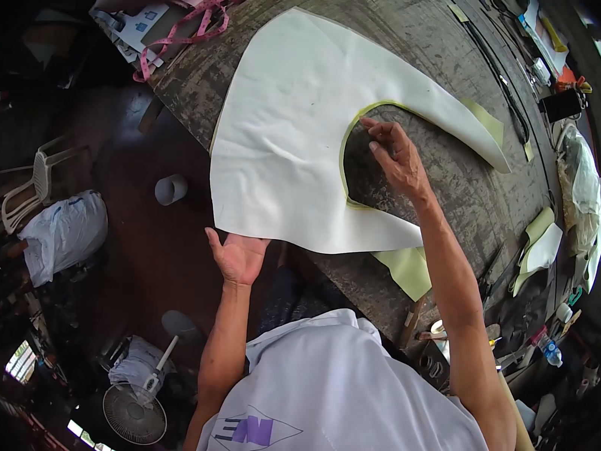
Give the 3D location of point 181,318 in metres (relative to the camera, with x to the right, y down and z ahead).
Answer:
(-1.116, 0.843, 1.819)

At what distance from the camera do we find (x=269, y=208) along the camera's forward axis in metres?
0.416

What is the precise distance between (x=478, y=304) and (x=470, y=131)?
1.032 ft

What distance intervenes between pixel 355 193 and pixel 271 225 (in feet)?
0.544

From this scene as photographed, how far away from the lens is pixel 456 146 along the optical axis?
0.367 meters

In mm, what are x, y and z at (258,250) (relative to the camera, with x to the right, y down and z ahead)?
(-81, 47, 435)

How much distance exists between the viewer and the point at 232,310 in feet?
1.284

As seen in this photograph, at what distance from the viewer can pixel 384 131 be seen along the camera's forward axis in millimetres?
319

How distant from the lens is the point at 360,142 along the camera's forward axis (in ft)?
1.258

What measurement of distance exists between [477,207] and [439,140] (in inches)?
7.17

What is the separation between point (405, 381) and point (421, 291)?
254 millimetres

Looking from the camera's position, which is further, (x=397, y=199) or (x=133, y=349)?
(x=133, y=349)

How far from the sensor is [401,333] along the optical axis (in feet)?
1.691

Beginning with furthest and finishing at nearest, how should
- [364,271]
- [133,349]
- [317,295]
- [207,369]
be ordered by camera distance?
[133,349], [317,295], [364,271], [207,369]

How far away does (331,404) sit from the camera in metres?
0.207

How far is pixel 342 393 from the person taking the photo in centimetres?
22.5

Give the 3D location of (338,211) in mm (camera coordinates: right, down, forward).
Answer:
(64, -24, 387)

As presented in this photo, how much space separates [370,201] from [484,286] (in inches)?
16.81

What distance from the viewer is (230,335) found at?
14.50 inches

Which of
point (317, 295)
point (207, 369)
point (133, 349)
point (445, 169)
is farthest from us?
point (133, 349)

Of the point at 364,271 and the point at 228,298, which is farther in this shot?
the point at 364,271

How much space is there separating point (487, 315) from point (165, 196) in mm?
1497
